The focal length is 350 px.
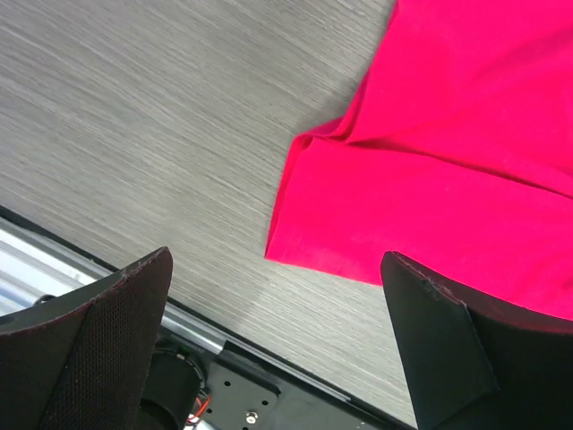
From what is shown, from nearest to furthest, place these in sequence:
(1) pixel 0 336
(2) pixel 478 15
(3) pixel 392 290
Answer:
1. (1) pixel 0 336
2. (3) pixel 392 290
3. (2) pixel 478 15

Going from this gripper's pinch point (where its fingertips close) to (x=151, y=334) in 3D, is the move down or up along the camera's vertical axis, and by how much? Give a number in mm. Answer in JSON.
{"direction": "down", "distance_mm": 25}

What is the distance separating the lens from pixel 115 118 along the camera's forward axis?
0.870 ft

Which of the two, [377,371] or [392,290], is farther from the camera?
[377,371]

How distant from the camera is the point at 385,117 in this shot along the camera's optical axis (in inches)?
9.76

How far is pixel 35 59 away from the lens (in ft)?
0.842

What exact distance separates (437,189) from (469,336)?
0.642 feet

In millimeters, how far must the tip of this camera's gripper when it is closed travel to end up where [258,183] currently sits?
131

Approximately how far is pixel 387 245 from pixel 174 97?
19.7 centimetres

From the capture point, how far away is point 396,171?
259 millimetres

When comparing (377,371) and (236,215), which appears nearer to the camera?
(236,215)

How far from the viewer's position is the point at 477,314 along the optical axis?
81 mm

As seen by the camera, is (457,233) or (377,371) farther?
(377,371)

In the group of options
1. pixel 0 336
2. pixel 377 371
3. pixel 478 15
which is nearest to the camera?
pixel 0 336

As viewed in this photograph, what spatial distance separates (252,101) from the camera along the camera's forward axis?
25.3 cm

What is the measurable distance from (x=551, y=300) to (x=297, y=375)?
22.3cm

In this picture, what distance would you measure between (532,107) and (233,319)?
281 millimetres

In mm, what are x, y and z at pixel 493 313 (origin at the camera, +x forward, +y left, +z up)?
(81, -48, -23)

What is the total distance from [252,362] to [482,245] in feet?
0.726

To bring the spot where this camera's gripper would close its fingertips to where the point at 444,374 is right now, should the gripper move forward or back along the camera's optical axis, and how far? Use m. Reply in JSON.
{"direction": "back", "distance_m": 0.053}

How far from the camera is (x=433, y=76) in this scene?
23.7 cm

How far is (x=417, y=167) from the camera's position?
10.08 inches

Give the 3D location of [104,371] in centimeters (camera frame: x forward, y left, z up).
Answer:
(9.3, 4.9, -4.1)

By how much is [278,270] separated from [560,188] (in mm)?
219

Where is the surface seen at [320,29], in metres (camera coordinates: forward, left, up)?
(0.235, -0.022, 0.126)

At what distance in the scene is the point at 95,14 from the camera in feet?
0.800

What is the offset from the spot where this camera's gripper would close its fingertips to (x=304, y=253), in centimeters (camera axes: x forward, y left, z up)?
(13.6, -1.7, -1.2)
